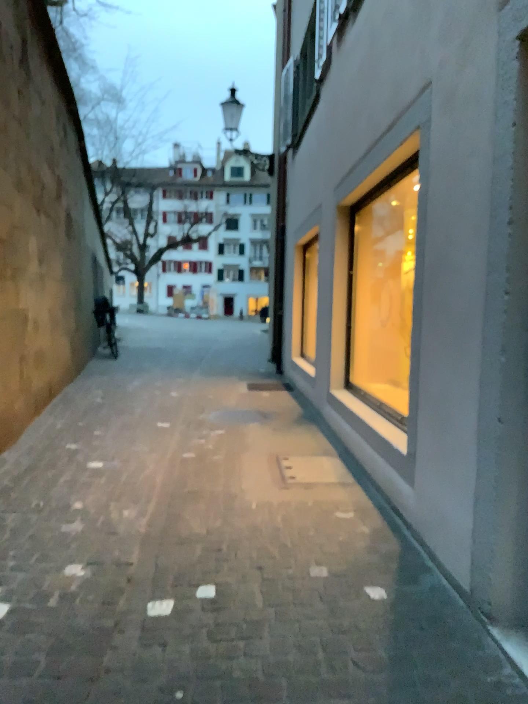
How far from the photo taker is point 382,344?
14.7ft

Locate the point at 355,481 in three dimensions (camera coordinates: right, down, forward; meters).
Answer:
(0.60, 0.90, 3.88)

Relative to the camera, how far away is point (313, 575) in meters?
2.56

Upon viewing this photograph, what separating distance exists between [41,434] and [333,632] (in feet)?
10.7

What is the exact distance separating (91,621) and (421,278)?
2.04 metres

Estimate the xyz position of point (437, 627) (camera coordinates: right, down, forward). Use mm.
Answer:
(633, 1027, 2150)

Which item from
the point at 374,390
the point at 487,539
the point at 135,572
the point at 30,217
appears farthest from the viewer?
the point at 30,217

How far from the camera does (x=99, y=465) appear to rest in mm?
4047

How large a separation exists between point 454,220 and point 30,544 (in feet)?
8.01

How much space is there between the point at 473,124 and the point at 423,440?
4.63 feet

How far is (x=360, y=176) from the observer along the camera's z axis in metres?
4.26

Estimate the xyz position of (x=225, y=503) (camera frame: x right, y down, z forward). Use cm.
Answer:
(-22, 92, 342)

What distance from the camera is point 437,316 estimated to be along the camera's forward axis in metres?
2.67

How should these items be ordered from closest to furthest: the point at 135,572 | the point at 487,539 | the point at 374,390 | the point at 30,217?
the point at 487,539, the point at 135,572, the point at 374,390, the point at 30,217

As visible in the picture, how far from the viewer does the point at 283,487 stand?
370 cm

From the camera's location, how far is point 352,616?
2232 mm

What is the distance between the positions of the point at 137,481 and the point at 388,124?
2693 mm

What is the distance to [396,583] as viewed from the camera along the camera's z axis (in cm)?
247

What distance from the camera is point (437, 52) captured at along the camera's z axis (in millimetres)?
2670

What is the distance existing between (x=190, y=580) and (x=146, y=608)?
0.26 meters

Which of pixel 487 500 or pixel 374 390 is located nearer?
pixel 487 500

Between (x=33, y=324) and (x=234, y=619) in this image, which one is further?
(x=33, y=324)
